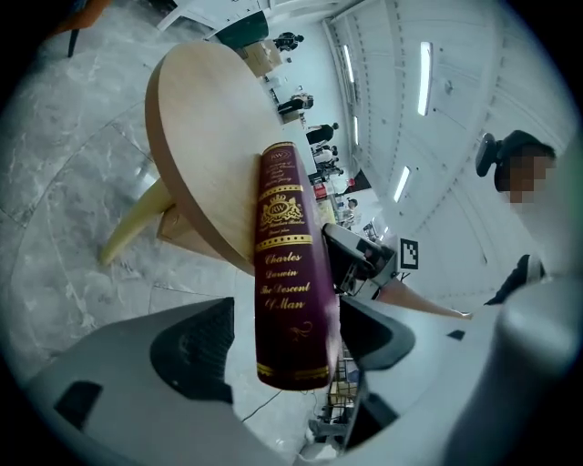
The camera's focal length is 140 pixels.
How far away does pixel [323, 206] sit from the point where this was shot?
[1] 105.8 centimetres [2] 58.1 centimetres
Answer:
2
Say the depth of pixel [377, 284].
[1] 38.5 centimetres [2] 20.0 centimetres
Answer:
2
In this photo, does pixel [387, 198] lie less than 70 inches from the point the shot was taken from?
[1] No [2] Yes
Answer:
1
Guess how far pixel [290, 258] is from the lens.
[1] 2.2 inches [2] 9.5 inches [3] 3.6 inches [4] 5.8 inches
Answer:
3
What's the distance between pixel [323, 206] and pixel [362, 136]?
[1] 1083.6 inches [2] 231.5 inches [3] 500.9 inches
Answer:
2
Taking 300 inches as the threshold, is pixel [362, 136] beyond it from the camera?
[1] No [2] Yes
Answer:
1
